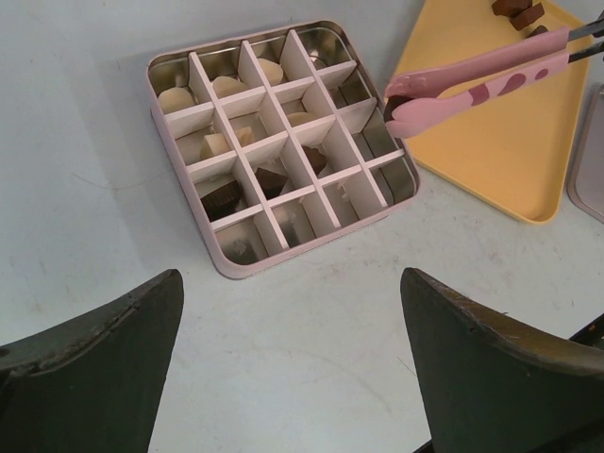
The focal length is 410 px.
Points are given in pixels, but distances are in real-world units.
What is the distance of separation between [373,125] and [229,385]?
25.9cm

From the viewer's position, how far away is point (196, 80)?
0.332m

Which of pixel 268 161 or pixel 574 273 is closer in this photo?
pixel 268 161

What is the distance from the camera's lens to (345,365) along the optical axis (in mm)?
344

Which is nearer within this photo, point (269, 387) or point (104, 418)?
point (104, 418)

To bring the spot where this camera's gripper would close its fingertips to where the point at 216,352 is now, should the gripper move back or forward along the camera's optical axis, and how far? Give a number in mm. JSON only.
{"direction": "forward", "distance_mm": 171}

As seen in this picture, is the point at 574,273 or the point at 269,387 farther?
the point at 574,273

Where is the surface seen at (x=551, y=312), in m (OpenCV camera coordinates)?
(0.253, 0.088, 0.410)

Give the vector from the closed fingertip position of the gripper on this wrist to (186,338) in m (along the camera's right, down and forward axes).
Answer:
(-0.087, 0.070, 0.168)

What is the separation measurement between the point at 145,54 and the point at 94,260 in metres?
0.194

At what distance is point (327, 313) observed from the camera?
1.153 ft

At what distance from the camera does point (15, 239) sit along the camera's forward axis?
0.304 meters

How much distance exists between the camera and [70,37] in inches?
14.04

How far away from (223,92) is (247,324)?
7.88 inches

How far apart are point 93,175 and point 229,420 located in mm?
225

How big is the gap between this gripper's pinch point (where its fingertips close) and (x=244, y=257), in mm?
198

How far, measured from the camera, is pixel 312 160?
0.362 meters

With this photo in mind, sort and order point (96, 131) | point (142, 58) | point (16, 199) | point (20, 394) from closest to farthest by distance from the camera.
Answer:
point (20, 394), point (16, 199), point (96, 131), point (142, 58)

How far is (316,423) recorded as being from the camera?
326 millimetres

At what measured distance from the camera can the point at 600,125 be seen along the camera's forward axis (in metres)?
0.497

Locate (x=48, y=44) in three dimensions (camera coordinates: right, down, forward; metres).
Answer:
(-0.222, -0.159, 0.350)

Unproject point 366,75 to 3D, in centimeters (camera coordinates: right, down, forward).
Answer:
(5.7, -13.4, 36.1)

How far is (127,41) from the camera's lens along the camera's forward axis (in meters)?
0.369

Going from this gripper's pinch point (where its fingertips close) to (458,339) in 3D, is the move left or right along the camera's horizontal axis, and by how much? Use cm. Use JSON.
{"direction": "right", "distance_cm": 4.2}

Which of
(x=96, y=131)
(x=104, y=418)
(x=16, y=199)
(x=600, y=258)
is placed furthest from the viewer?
(x=600, y=258)

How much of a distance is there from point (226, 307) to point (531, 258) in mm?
315

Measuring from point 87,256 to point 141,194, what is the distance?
0.211ft
